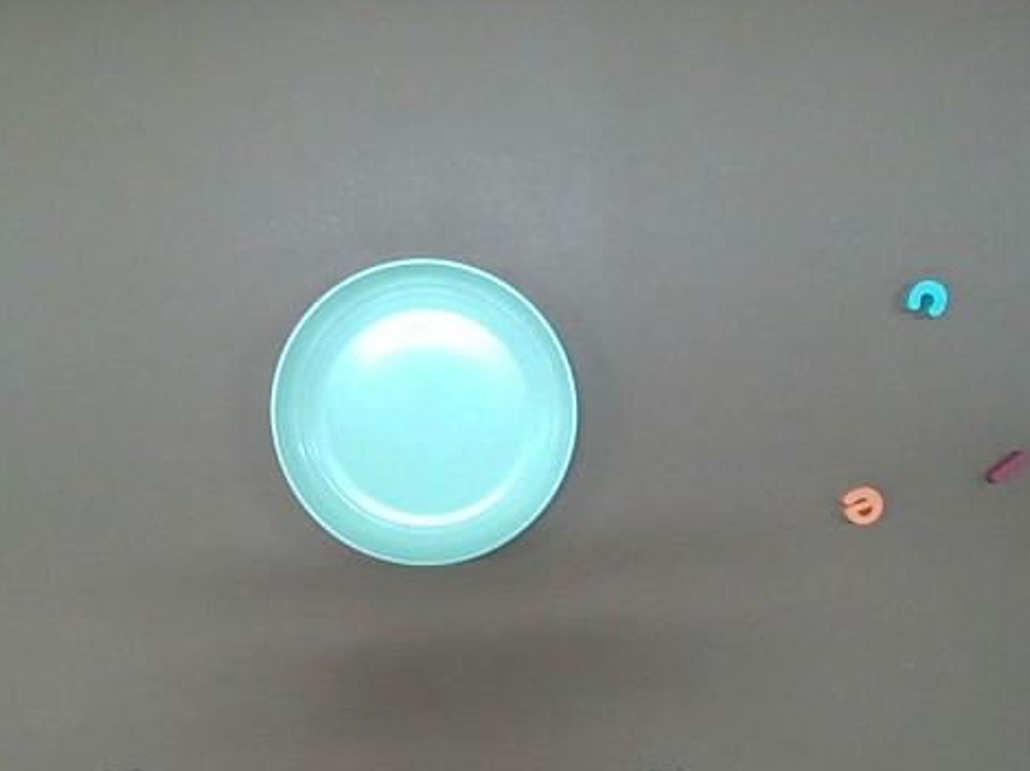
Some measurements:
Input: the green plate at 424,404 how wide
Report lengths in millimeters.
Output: 195 mm
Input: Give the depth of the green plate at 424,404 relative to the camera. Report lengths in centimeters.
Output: 56.6 cm
